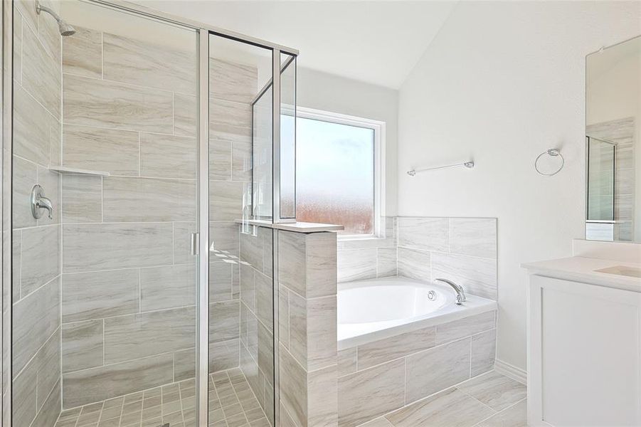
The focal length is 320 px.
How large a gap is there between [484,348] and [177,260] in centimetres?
204

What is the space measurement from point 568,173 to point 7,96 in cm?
267

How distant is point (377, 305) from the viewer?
2.70 metres

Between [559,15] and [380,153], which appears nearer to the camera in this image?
[559,15]

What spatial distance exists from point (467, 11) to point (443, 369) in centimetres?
260

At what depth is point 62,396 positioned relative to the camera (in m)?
1.42

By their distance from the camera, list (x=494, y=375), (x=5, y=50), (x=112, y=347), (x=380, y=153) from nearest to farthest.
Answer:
(x=5, y=50) → (x=112, y=347) → (x=494, y=375) → (x=380, y=153)

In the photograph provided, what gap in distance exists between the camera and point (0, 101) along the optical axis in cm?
110

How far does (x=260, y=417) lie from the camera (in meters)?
1.57

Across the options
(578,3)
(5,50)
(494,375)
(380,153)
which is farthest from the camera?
(380,153)

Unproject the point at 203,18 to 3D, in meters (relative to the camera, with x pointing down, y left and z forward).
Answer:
(-1.28, 0.77, 2.11)

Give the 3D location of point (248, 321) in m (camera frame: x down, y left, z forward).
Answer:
(0.52, 0.35, 1.54)

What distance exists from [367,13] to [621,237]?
7.15 feet

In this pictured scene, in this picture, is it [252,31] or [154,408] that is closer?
[154,408]

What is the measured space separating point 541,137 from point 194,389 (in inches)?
94.6

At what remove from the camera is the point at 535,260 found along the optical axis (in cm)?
206

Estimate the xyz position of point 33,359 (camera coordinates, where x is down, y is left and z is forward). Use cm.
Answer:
(59, 116, 129)

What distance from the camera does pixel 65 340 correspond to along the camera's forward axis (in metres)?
1.38

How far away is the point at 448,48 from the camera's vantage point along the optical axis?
2.64 meters

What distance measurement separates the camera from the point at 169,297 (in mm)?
1459

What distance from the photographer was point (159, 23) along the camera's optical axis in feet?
4.54

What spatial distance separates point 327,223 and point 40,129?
1993 millimetres

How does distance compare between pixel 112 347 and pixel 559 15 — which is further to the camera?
pixel 559 15
